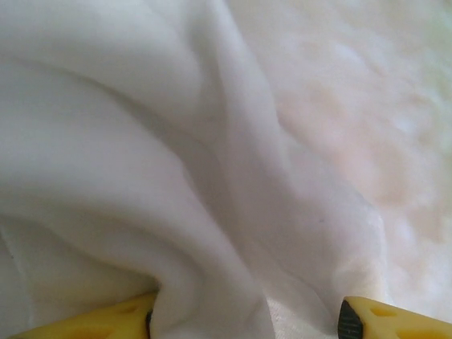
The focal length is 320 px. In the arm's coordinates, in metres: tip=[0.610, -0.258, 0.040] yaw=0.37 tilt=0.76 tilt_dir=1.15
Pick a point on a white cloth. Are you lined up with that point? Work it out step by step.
White cloth: at (152, 170)
Spot straight below the gripper: (249, 308)
Error right in the picture ~ -0.028 m
Error up in the picture ~ 0.041 m
Picture right, in the arm's axes = (cos(yaw), sin(yaw)) = (cos(0.37), sin(0.37)) = (0.932, 0.362)
Picture up, in the arm's axes = (-sin(yaw), cos(yaw)) = (-0.362, 0.932)
Move = error right * picture right + error up * picture up = -0.028 * (0.932, 0.362) + 0.041 * (-0.362, 0.932) = (-0.041, 0.028) m
New position = tip + move = (0.610, -0.258) + (-0.041, 0.028) = (0.569, -0.230) m
Distance to move = sqrt((-0.041)**2 + 0.028**2) = 0.050 m
Lined up (within 0.02 m)? 0.050 >= 0.02, so no
